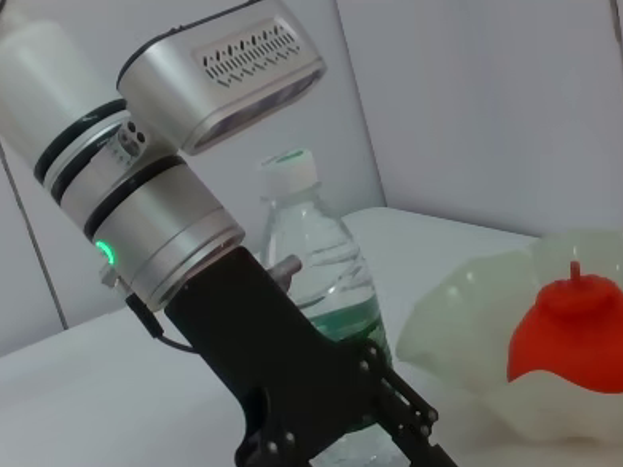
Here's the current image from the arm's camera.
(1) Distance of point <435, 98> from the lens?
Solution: 893 mm
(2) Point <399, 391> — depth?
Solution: 436 mm
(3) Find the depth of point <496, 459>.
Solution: 508 mm
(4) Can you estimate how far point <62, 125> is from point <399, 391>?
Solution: 190 mm
